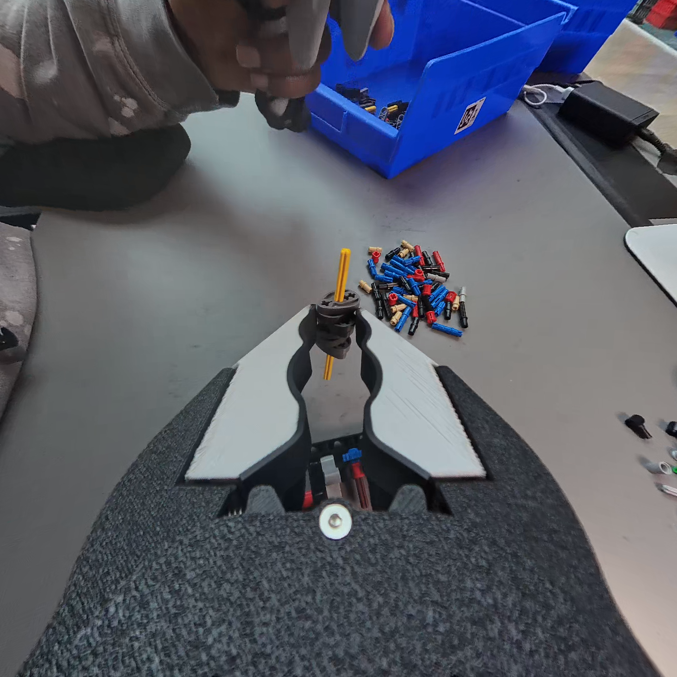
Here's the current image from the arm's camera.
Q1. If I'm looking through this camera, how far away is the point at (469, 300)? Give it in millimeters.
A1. About 244 millimeters from the camera.

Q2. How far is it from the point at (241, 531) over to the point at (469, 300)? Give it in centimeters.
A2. My estimate is 24.3 centimeters.

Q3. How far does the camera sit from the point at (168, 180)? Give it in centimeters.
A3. Maybe 27.6 centimeters.

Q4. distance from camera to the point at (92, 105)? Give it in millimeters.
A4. Depth: 229 millimeters.

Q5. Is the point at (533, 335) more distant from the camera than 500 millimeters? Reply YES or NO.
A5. NO.

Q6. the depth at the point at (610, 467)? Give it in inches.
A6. About 7.4 inches.

